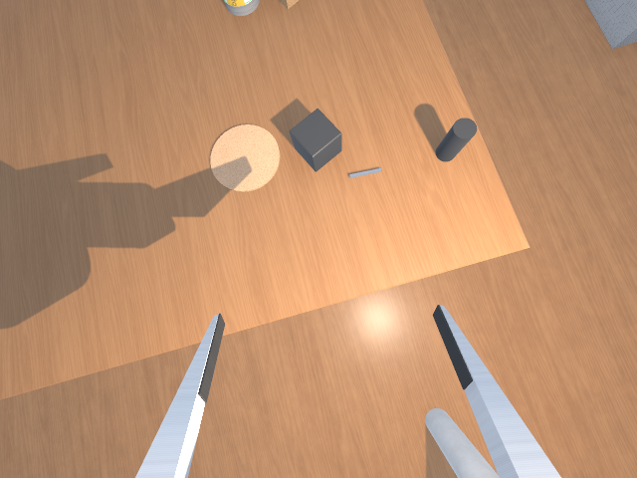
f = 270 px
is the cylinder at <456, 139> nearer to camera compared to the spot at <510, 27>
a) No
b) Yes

b

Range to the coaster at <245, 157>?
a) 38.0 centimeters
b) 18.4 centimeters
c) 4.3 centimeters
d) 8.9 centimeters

a

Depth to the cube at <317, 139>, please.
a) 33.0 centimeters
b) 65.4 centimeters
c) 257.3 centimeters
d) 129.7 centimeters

a

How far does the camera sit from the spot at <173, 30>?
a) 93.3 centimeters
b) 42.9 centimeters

b

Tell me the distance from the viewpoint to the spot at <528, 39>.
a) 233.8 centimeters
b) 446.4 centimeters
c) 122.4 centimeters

c

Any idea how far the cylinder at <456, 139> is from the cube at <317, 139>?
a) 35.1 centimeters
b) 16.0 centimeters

b

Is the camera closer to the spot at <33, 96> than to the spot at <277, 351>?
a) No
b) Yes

b

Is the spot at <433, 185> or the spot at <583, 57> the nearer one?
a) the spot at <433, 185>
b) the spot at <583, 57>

a

